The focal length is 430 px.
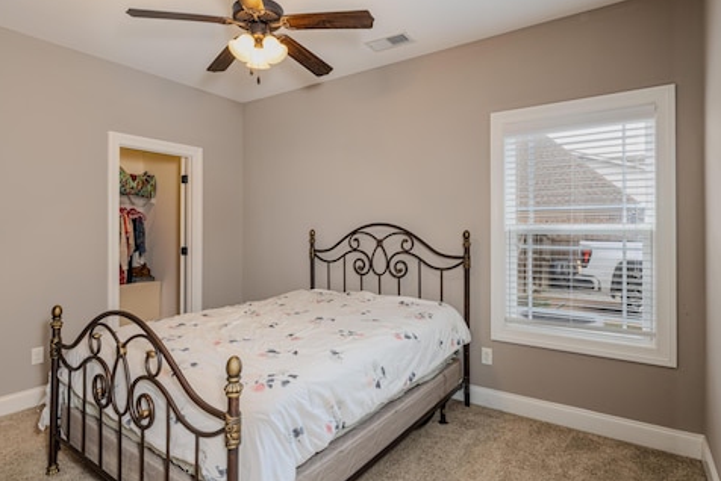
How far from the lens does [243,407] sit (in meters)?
1.51

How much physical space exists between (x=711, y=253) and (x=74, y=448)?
3.38 meters

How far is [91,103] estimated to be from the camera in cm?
335

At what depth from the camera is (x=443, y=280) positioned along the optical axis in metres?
3.39

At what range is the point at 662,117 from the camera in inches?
99.8

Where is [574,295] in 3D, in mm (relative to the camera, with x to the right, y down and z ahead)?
(1396, 356, 2879)

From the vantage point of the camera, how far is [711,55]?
2.19 m

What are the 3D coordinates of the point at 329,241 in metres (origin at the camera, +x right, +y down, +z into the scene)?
(-0.30, 0.00, 4.04)

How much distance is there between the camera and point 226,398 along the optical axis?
5.02ft

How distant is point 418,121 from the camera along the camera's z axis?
3.46m

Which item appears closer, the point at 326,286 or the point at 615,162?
the point at 615,162

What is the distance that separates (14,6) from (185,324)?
7.52 feet

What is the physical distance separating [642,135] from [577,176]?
0.41 meters

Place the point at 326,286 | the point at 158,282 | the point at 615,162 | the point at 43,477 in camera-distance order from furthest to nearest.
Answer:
the point at 158,282
the point at 326,286
the point at 615,162
the point at 43,477

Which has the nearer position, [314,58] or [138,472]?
[138,472]

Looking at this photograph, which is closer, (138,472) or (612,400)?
(138,472)

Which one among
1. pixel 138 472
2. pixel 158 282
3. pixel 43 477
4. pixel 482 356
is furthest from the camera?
pixel 158 282

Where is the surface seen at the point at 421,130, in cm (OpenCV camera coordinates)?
(49, -88, 345)

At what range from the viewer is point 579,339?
285cm

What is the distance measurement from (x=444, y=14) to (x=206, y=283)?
126 inches

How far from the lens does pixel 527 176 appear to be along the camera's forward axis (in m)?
3.03

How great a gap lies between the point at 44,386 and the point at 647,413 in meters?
4.08

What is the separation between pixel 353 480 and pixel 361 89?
9.91 ft
